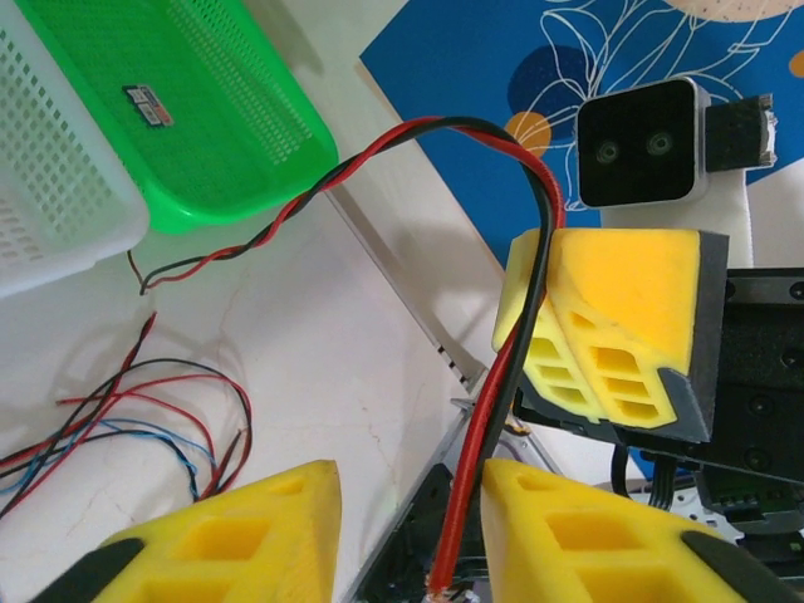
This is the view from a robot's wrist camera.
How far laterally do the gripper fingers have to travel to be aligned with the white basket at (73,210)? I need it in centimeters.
Best guess: 27.8 cm left.
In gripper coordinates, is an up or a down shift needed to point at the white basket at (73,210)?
Go down.
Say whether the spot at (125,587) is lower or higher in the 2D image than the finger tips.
In the 2D image, the spot at (125,587) appears lower than the finger tips.
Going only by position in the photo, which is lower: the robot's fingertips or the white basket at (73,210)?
The robot's fingertips are lower in the photo.
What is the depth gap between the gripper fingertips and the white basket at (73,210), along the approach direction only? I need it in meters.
Around 0.329 m to go.
